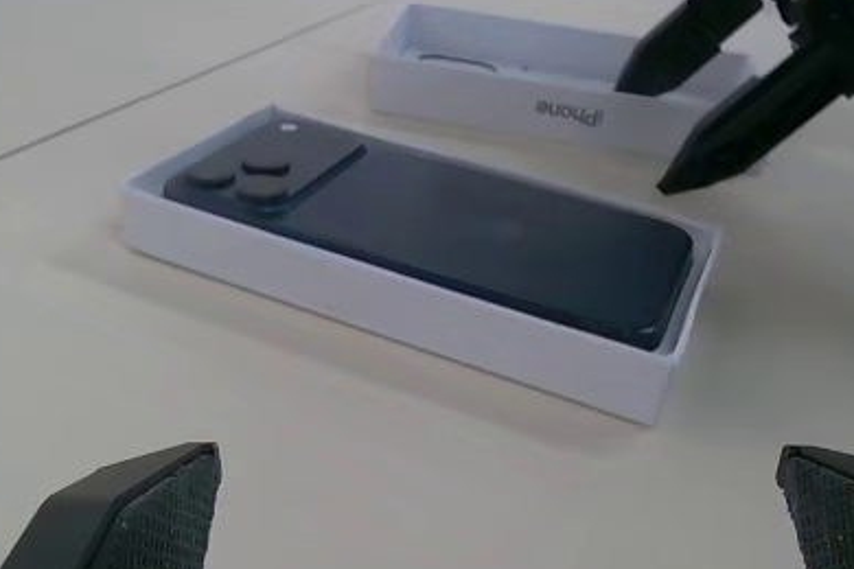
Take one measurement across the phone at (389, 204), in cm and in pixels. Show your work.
Actual size ≈ 15.9 cm
Opposite edges: (212, 151), (679, 293)
Size in pixels = sqrt((679 - 212)^2 + (293 - 151)^2) = 488 px
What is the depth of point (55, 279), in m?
0.258
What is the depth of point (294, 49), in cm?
44.8
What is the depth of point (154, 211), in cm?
26.0
